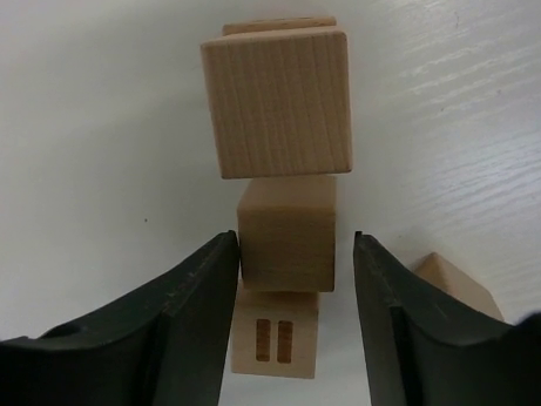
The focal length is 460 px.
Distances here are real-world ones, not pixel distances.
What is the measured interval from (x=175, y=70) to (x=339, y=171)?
0.264 feet

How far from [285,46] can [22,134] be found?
12.2cm

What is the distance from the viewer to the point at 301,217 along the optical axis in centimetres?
13.6

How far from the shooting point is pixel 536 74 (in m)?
0.14

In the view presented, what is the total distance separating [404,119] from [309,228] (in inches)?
1.97

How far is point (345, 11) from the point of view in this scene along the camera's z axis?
139mm

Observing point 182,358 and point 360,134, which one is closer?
point 182,358

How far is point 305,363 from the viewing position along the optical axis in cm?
16.0

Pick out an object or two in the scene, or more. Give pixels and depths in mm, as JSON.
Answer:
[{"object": "tower", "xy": [277, 109], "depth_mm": 96}, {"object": "loose cube", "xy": [451, 282], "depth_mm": 153}]

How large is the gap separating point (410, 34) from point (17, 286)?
182 mm

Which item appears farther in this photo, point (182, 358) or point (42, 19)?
point (42, 19)

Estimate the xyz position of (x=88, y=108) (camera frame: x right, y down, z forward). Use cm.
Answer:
(-6.3, -3.3, 16.4)

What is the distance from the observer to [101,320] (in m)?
0.08

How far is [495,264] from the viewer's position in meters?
0.17

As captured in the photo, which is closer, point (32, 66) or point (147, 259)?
point (32, 66)

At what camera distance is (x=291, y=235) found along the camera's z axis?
13.9 centimetres

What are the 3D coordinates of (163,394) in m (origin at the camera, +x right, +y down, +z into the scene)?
(-0.018, 0.033, 0.083)

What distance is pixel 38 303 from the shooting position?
0.663 feet
